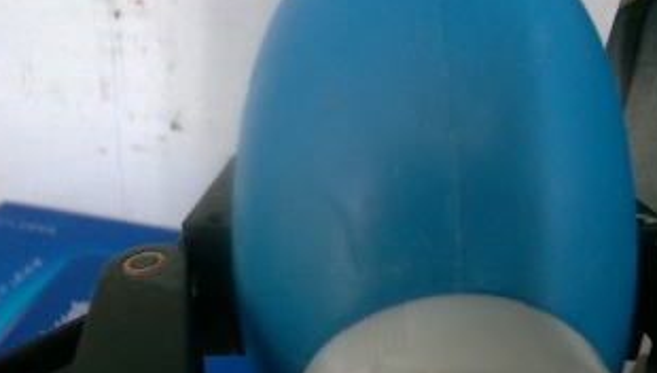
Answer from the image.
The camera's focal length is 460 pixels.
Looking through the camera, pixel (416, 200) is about 6 cm away.
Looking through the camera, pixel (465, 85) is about 6 cm away.
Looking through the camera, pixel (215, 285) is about 8 cm away.
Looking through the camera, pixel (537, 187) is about 6 cm away.
